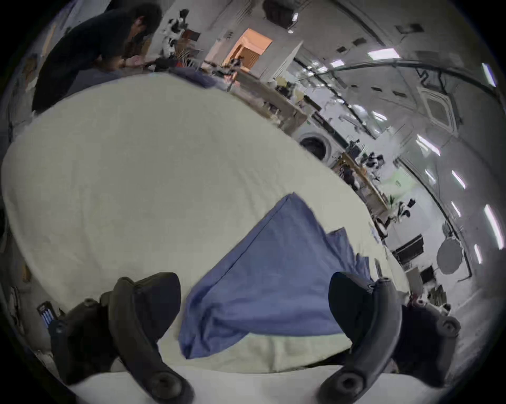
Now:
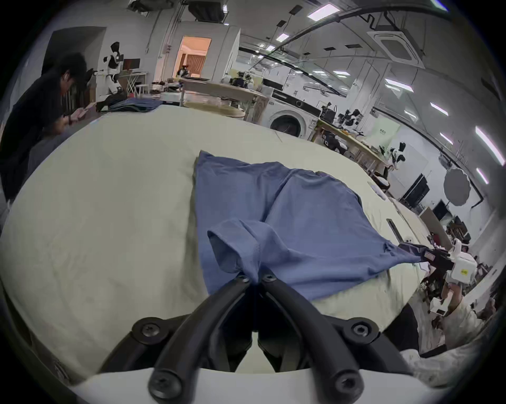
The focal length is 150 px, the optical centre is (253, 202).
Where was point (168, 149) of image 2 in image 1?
[217, 129]
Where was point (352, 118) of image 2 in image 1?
[374, 161]
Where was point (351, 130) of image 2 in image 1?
[369, 172]
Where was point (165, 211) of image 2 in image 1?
[207, 176]
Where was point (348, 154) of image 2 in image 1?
[359, 193]
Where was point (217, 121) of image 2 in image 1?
[258, 121]
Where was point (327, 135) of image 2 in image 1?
[346, 169]
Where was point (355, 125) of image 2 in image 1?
[374, 169]
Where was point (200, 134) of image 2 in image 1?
[243, 127]
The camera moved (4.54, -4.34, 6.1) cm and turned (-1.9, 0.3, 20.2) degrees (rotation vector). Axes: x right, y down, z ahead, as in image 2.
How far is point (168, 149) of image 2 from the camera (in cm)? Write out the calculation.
Match in image 1: (217, 129)
Lens distortion: too large to triangulate
Depth by eye ≈ 37.1 cm
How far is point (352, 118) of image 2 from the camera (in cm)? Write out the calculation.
Match in image 1: (374, 161)
Lens distortion: too large to triangulate
Depth by eye ≈ 336.0 cm
